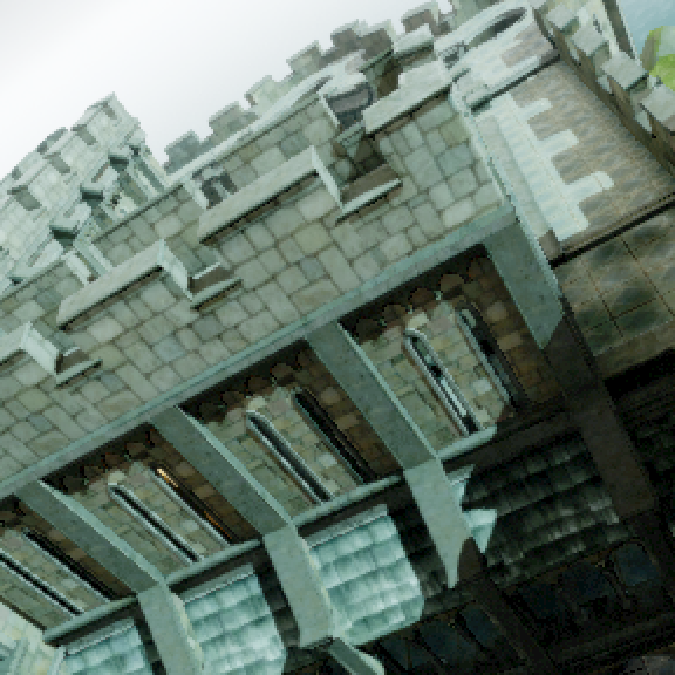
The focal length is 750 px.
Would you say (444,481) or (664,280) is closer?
(444,481)

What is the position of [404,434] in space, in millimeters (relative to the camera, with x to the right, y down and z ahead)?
(1219, 1768, 13139)

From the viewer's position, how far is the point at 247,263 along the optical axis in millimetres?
11591

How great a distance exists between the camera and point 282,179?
1109 centimetres

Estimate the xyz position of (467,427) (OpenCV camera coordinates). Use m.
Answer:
(2.41, 1.69, 13.46)

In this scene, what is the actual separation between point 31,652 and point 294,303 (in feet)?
33.9

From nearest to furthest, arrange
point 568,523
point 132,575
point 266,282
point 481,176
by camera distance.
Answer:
point 481,176 → point 266,282 → point 568,523 → point 132,575

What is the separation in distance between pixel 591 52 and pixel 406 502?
594 inches

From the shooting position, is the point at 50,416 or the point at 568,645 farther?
the point at 568,645

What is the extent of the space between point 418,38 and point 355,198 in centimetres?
345

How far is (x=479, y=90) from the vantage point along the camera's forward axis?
2950cm

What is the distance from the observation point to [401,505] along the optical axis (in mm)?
14214

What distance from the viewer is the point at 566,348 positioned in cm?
1214

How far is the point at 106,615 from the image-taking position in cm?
1599

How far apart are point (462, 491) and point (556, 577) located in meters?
2.49

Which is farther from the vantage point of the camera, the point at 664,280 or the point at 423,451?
the point at 664,280

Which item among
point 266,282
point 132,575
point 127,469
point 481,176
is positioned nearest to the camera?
point 481,176

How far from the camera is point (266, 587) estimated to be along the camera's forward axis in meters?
15.1

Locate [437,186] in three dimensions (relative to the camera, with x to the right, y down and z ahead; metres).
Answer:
(1.46, -2.09, 10.91)

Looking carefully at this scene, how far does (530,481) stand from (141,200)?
22.7 m

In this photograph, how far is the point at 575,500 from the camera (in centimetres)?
1299

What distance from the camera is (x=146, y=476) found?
14.1 m

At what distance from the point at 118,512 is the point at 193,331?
4623 millimetres
